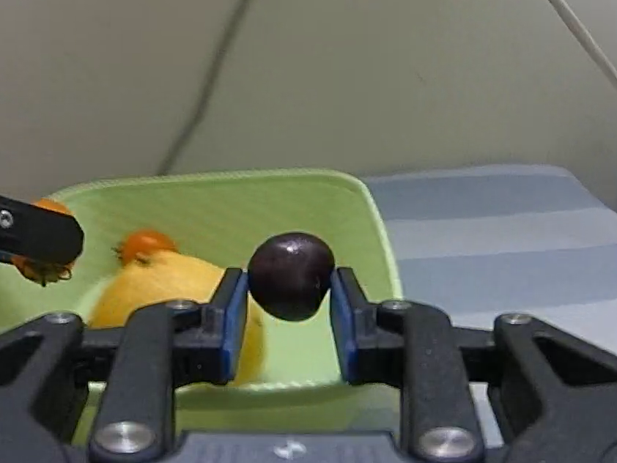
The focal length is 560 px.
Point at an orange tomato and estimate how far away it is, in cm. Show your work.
Location: (150, 236)
Opposite edges: (117, 252), (169, 237)
Size in pixels = sqrt((169 - 117)^2 + (252 - 237)^2) = 54 px
Physical size ≈ 2.8 cm
Depth = focal length * physical size / size in pixels = 560 * 2.8 / 54 = 29.0 cm
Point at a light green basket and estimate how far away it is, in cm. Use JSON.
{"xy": [215, 215], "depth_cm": 29.5}
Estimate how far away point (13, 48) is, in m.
0.42
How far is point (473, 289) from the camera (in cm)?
26.0
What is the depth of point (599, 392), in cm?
6.0
